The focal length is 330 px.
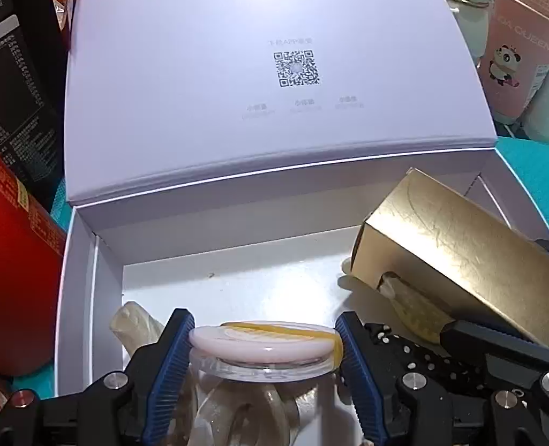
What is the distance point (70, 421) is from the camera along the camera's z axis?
59mm

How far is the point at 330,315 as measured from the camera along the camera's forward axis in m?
0.157

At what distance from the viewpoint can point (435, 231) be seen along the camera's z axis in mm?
116

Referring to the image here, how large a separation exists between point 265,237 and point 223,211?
0.034 meters

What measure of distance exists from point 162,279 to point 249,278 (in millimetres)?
46

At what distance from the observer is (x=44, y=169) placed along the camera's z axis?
18.2cm

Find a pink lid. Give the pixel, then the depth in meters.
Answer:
[263, 344], 0.101 meters

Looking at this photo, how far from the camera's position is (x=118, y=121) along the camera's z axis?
0.129 metres

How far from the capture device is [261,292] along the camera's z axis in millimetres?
164

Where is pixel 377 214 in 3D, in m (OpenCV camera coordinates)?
(0.040, -0.003, 0.122)

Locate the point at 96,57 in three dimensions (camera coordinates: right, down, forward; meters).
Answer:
(-0.086, -0.082, 0.129)

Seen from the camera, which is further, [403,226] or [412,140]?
[412,140]

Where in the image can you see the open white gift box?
(76, 298)

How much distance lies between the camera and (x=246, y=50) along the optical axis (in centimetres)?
13.6

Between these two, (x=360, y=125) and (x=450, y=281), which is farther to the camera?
(x=360, y=125)

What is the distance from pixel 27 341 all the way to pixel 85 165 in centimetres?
9.1

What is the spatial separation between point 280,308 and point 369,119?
0.327 feet

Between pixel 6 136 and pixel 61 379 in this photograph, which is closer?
pixel 61 379

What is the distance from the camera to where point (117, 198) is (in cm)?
12.9
